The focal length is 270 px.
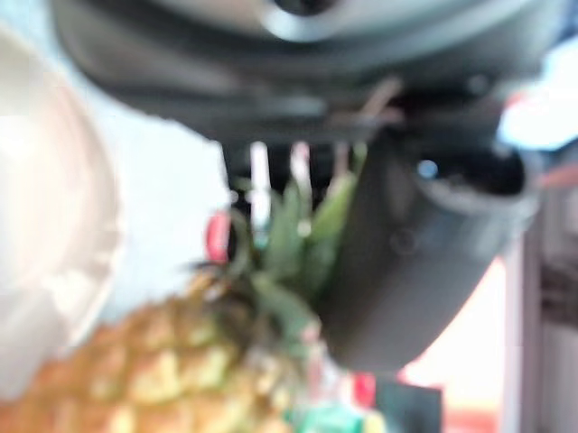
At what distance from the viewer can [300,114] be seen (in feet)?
0.181

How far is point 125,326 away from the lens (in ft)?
0.274

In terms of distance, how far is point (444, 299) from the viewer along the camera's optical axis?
2.37 inches

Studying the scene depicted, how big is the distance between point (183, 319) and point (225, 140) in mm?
57

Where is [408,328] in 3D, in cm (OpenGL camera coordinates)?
(2.7, -2.6, -6.8)

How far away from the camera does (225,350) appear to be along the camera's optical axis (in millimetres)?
84

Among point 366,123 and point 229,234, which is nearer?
point 366,123

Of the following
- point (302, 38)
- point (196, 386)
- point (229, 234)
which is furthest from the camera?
point (229, 234)

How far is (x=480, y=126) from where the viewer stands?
2.09 inches

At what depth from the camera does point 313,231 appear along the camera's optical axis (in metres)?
0.100

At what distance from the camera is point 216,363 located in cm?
8.1

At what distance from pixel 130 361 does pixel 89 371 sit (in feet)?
0.034

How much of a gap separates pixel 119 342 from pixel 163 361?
0.049 ft

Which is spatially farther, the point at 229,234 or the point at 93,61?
the point at 229,234

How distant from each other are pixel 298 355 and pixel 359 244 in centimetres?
5.2

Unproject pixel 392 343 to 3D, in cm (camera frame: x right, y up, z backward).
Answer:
(2.4, -3.1, -7.3)

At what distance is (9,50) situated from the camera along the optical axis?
138mm
